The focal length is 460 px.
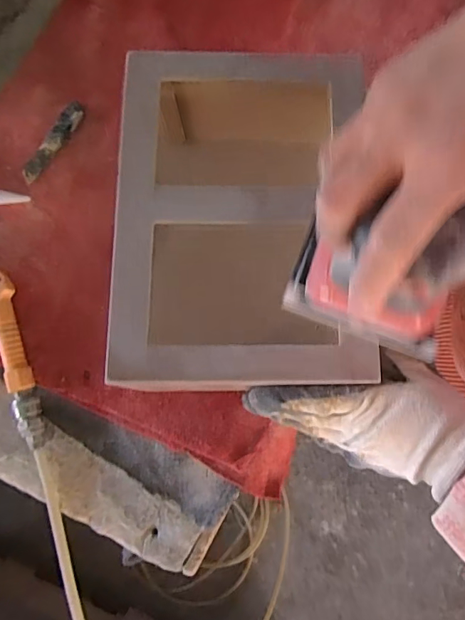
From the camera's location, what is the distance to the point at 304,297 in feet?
1.05

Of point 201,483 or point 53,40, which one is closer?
point 201,483

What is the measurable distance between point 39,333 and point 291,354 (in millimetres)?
270

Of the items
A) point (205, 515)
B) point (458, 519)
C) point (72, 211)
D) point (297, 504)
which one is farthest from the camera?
point (297, 504)

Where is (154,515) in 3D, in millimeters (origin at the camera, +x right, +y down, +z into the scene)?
(-70, 192, 434)

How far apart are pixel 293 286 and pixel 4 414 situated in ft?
1.06

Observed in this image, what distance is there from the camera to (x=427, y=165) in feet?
0.62

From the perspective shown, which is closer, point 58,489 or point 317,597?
point 58,489

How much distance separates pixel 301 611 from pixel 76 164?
3.581 ft

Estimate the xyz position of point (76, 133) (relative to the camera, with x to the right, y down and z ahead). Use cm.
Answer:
(-16.6, -19.2, 51.3)

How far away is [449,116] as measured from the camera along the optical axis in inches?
7.33

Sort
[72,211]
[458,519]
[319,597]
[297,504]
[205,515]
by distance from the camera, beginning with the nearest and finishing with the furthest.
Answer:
[458,519] < [205,515] < [72,211] < [319,597] < [297,504]

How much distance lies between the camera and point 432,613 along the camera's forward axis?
1.12 meters

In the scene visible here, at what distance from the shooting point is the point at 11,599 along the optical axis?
3.192 ft

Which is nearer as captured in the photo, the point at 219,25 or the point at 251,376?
the point at 251,376

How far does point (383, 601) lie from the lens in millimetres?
1102

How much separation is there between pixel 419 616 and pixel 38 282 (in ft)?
3.98

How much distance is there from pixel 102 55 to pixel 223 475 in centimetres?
46.0

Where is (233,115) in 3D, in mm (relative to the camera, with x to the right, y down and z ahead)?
(4, -202, 476)

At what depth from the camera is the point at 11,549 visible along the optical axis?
3.603 ft

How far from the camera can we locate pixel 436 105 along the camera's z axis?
0.19 m

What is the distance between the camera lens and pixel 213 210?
36.0 cm

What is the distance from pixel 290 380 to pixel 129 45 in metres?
0.41
